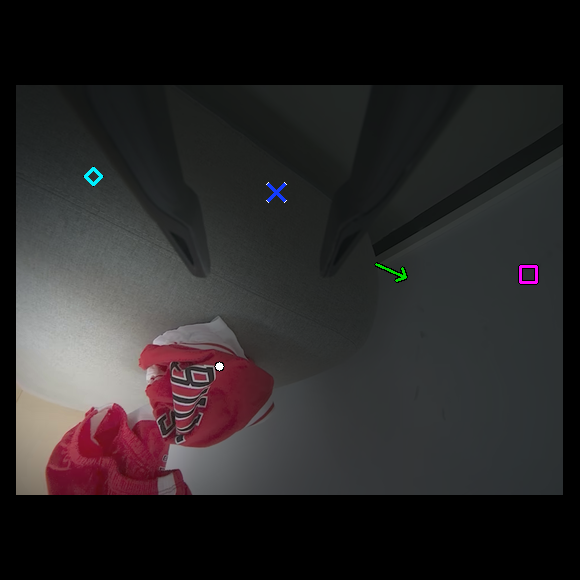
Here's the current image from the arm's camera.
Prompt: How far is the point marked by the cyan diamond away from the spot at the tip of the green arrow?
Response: 21.0in

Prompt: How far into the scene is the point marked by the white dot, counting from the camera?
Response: 11.4in

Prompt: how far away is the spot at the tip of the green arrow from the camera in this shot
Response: 22.1in

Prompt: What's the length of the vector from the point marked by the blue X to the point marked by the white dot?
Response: 9.0in

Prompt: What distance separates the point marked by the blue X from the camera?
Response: 14.0in

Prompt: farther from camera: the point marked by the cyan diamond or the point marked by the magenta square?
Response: the point marked by the magenta square

